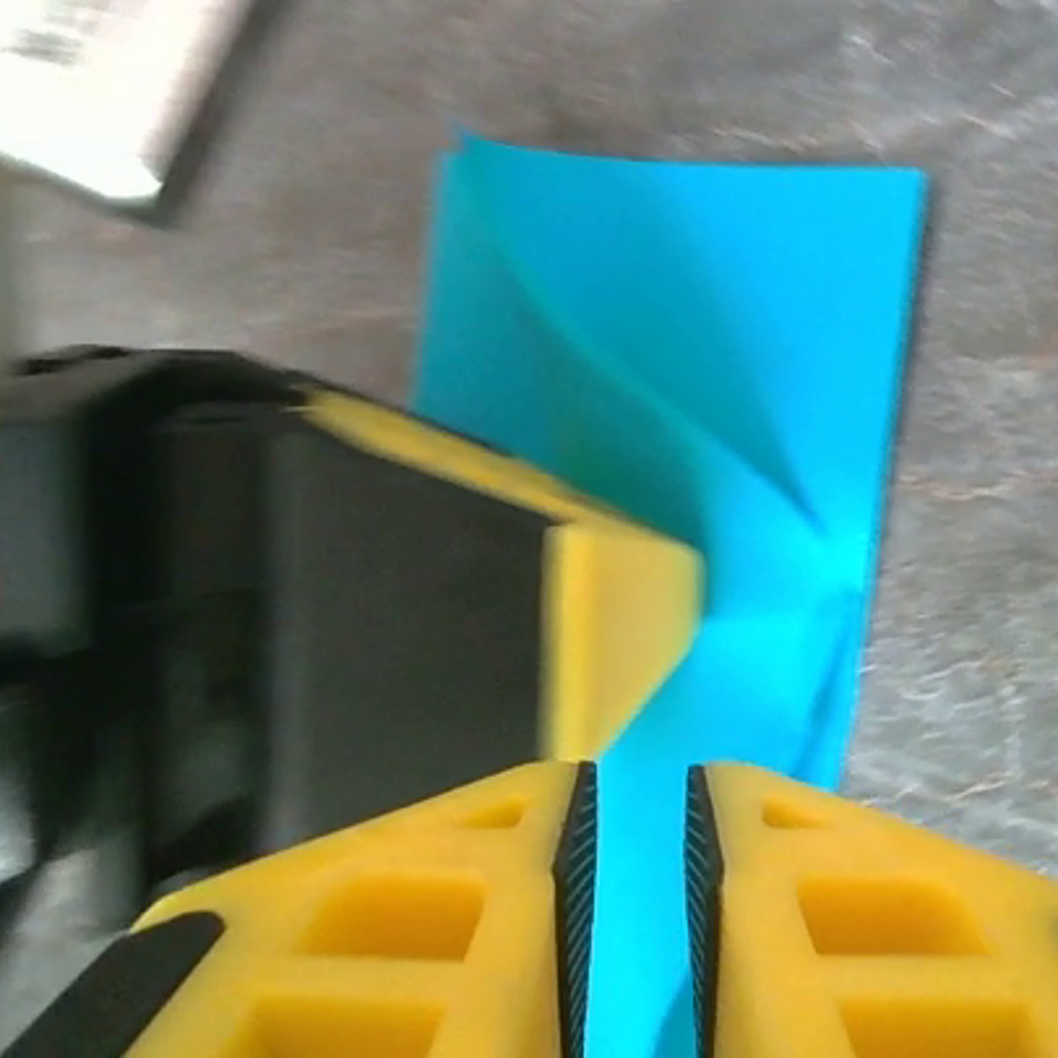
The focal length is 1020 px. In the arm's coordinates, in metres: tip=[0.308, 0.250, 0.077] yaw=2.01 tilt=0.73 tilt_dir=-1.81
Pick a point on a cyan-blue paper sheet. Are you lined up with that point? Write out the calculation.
Cyan-blue paper sheet: at (678, 334)
Where the gripper would land if it went straight down: (892, 664)
Offset right in the image ≈ -0.035 m
Offset up in the image ≈ 0.047 m
Image right, in the arm's axes = (cos(yaw), sin(yaw)) = (cos(2.01), sin(2.01)) = (-0.425, 0.905)
Image up, in the arm's axes = (-sin(yaw), cos(yaw)) = (-0.905, -0.425)
Move = offset right × image right + offset up × image up = -0.035 × (-0.425, 0.905) + 0.047 × (-0.905, -0.425) = (-0.028, -0.052) m
Target = tip + move = (0.308, 0.250) + (-0.028, -0.052) = (0.280, 0.198) m
Distance to move = √((-0.028)² + (-0.052)²) = 0.059 m
Lined up (within 0.02 m)? 0.059 ≥ 0.02, so no
